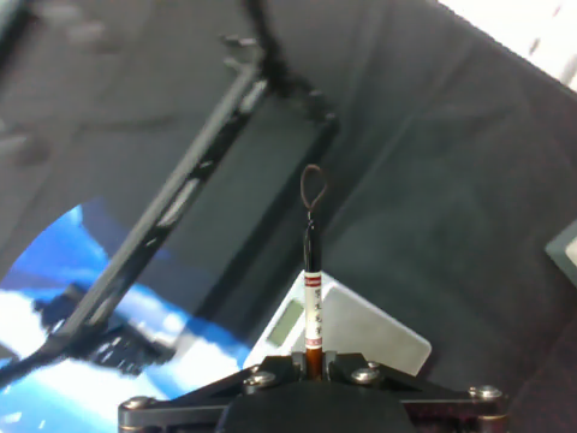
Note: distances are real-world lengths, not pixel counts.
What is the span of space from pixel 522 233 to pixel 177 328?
12.20 inches

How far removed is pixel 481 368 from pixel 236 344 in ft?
0.696

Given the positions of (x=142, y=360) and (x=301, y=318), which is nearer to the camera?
(x=142, y=360)

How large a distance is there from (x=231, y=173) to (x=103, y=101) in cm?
12.7

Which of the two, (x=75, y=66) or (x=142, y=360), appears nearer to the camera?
(x=142, y=360)

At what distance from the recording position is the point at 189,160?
0.352 m

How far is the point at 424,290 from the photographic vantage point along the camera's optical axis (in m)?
0.464

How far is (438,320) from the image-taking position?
1.519 ft

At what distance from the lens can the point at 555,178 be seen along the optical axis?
0.457m

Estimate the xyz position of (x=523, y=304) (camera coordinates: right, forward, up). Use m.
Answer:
(0.202, 0.458, -0.076)

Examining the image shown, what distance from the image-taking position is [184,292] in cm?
48.1

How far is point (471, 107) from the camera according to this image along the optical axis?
1.521ft

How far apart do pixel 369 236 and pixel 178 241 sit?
16.7 cm

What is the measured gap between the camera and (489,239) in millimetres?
461

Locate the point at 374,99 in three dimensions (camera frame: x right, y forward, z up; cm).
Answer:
(7.5, 47.0, 10.2)

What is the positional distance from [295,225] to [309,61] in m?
0.144

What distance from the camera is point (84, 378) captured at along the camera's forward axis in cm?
48.7

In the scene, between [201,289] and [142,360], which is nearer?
[142,360]

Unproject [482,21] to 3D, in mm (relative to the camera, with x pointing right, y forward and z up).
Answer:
(169, 463, 170)

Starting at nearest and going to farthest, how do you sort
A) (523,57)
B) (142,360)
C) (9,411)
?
(142,360) < (523,57) < (9,411)

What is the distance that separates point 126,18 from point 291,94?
17.4 cm

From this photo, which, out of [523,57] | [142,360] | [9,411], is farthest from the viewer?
[9,411]

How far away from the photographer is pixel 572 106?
0.457m
